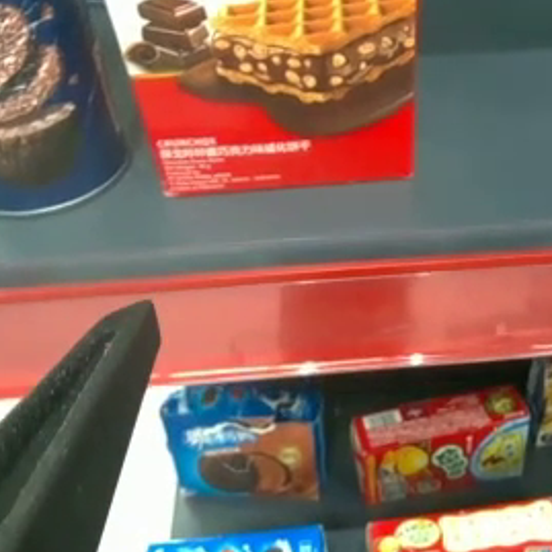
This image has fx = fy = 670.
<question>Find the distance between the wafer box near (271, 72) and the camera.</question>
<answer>~21.4 cm</answer>
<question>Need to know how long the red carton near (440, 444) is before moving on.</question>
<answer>~14.2 cm</answer>
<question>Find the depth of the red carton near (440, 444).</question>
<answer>~53.3 cm</answer>
